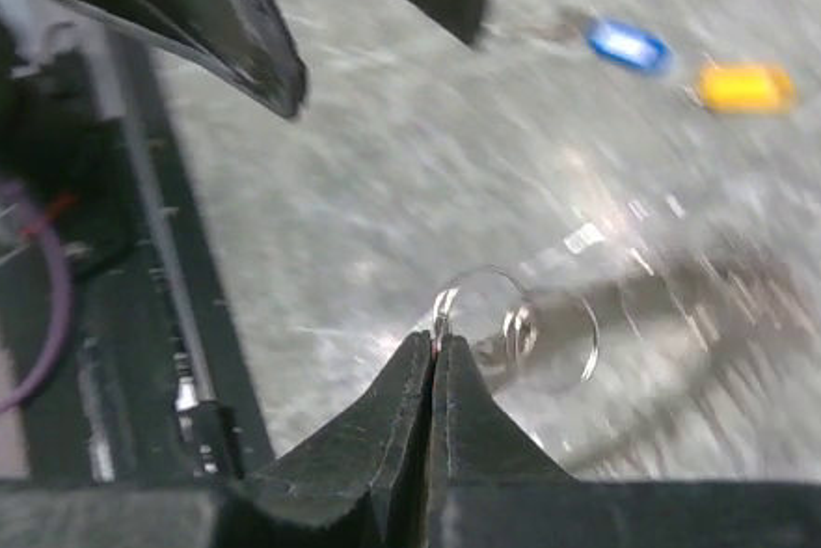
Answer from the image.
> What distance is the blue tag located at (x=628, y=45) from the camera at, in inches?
16.7 in
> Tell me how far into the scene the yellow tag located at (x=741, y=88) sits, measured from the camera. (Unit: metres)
0.394 m
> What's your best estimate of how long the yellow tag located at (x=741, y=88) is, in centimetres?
5.0 cm
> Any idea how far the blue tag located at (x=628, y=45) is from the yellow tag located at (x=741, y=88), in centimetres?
7.0 cm
